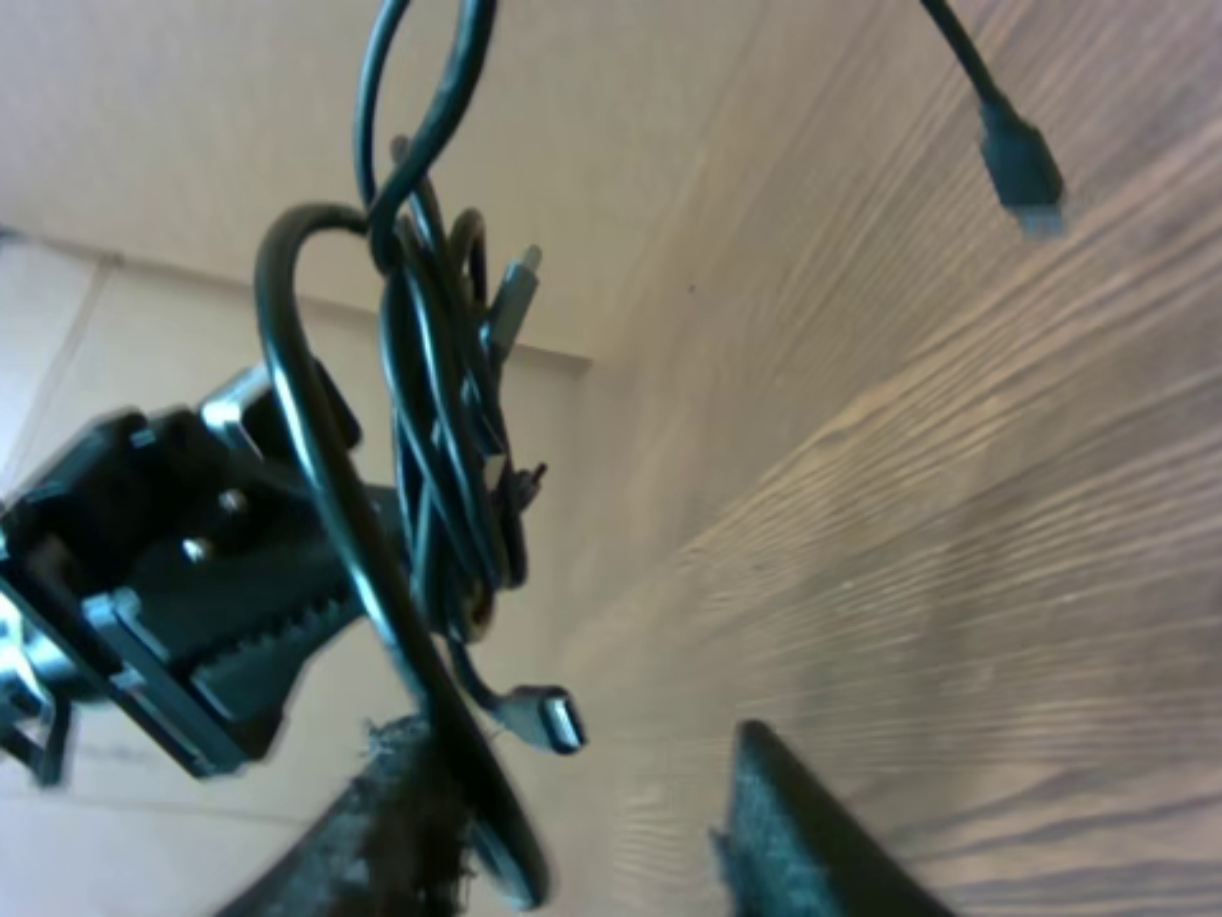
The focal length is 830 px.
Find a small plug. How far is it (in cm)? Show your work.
Location: (1024, 169)
Opposite edges: (993, 178), (1053, 156)
Span in pixels = √((1053 − 993)² + (178 − 156)²) = 64 px
Real span ≈ 2.3 cm
Depth = focal length × real span / span in pixels = 830 × 2.3 / 64 = 29.8 cm
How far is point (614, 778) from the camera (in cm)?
67.4
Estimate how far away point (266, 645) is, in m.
0.22
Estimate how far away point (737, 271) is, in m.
0.57
